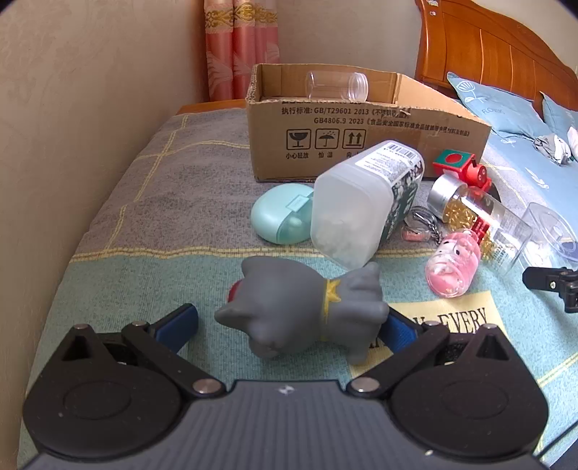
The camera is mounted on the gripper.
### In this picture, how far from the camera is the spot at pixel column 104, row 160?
242 millimetres or so.

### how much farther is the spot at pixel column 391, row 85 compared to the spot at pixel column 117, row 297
Depth difference is 234 millimetres.

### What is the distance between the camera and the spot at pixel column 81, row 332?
It's 74 millimetres away.

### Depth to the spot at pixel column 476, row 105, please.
It's roughly 841 millimetres from the lens.

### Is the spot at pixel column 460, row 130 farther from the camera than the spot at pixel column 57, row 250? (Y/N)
Y

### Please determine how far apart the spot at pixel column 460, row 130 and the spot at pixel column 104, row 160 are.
Just about 378 millimetres.

